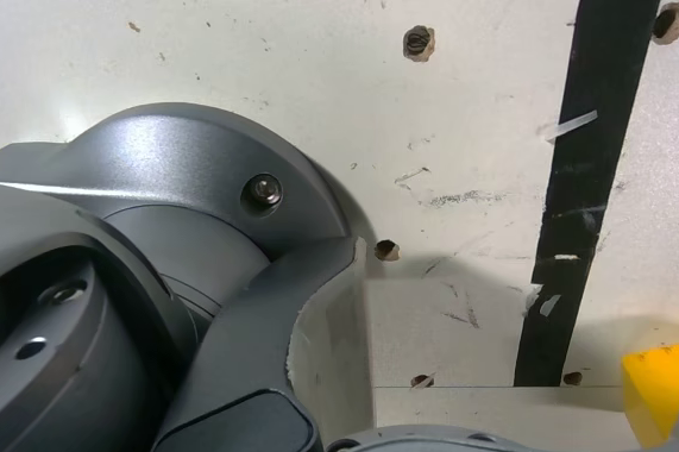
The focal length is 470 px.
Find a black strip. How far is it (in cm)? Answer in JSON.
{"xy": [614, 29], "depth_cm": 12.2}
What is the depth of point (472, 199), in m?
0.154
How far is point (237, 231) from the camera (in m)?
0.139
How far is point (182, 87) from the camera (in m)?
0.137
